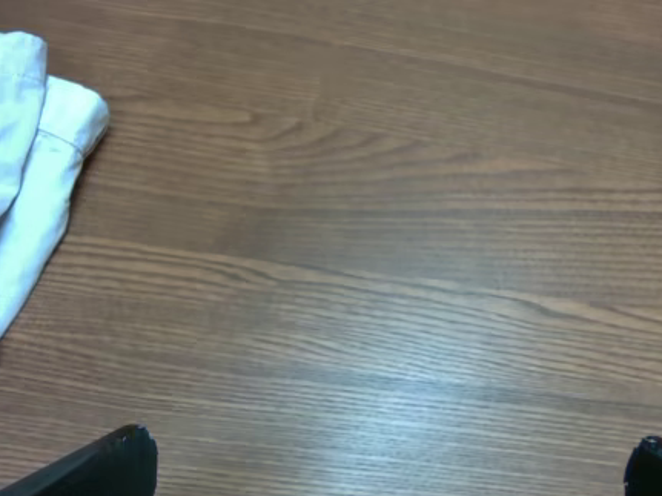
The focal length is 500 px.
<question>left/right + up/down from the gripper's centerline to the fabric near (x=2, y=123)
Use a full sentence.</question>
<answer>The sideways and vertical offset from the gripper's axis to the fabric near (x=2, y=123) is 23.2 cm to the left and 2.6 cm up.</answer>
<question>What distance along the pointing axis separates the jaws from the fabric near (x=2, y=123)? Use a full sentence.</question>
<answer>Moving straight along its axis, the tool tip reaches the level of the fabric near (x=2, y=123) after 23.0 cm.</answer>
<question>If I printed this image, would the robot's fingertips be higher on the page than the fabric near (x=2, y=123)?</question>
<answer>No.</answer>
